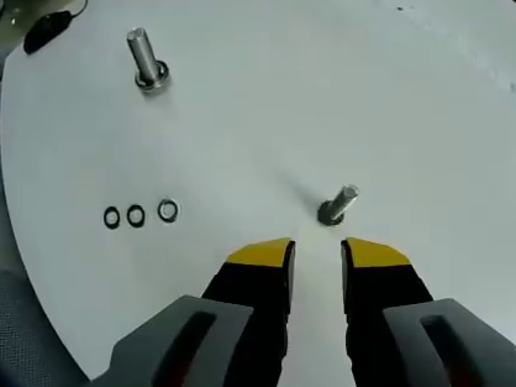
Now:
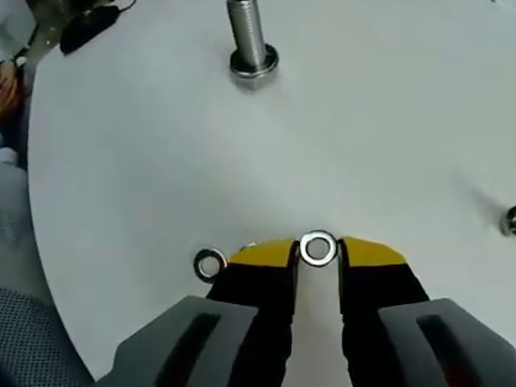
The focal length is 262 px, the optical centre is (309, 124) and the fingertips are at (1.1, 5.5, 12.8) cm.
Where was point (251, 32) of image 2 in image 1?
[145, 57]
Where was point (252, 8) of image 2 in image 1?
[144, 41]
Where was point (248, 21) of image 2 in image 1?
[142, 50]
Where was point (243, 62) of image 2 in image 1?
[144, 76]
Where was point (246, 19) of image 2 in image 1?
[140, 48]
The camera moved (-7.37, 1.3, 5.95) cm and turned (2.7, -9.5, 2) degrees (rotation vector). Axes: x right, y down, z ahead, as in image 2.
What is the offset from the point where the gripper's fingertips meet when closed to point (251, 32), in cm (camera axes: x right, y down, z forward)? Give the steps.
In image 1: (145, 57)
Lens distortion: too large to triangulate
Depth by eye ≈ 15.3 cm
Right of the camera ≈ -3.6 cm
Down from the camera ≈ -5.7 cm
Offset = (right, down, depth) - fingertips = (-3.6, -5.7, 15.3) - (1.1, 5.5, 12.8) = (-4.7, -11.2, 2.5) cm
Would the fingertips close on that exact spot? no
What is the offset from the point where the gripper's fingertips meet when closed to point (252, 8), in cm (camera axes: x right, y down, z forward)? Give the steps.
In image 1: (144, 41)
Lens distortion: too large to triangulate
Depth by eye ≈ 14.1 cm
Right of the camera ≈ -3.3 cm
Down from the camera ≈ -6.8 cm
Offset = (right, down, depth) - fingertips = (-3.3, -6.8, 14.1) - (1.1, 5.5, 12.8) = (-4.4, -12.3, 1.3) cm
Would the fingertips close on that exact spot? no
